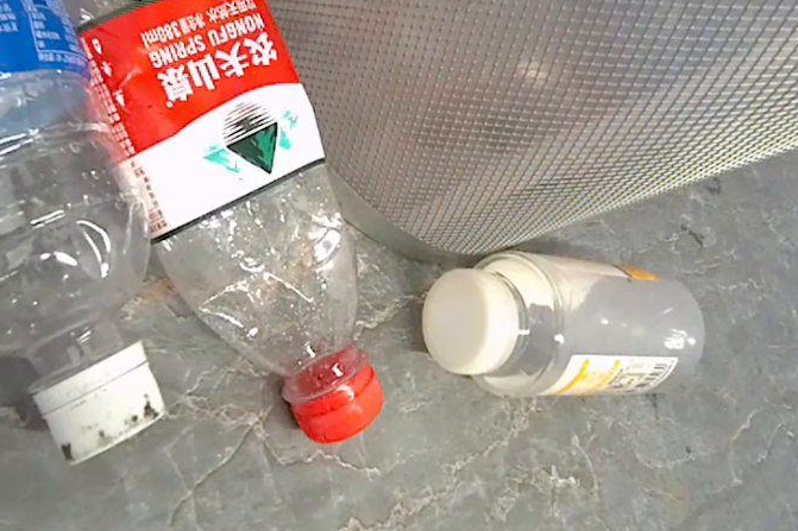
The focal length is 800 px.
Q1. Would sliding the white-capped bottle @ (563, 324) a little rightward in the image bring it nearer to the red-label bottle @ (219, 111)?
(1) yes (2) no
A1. (2)

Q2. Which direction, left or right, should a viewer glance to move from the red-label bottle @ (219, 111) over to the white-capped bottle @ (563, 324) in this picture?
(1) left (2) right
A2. (2)

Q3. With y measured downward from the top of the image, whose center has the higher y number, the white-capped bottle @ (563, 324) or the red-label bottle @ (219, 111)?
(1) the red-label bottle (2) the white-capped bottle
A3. (2)

